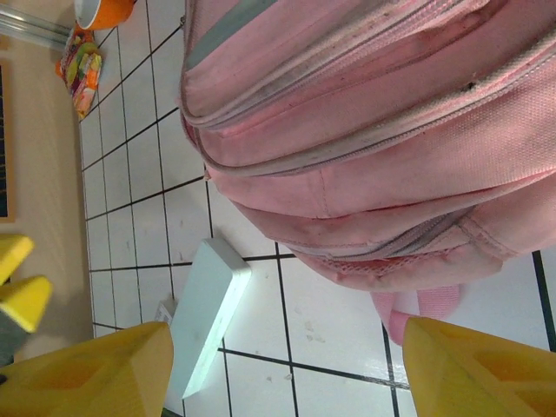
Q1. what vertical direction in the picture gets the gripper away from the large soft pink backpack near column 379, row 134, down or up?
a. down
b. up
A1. a. down

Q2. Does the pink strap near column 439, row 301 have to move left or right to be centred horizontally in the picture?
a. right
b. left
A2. b. left

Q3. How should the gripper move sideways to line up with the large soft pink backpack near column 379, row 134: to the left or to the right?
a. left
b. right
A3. b. right

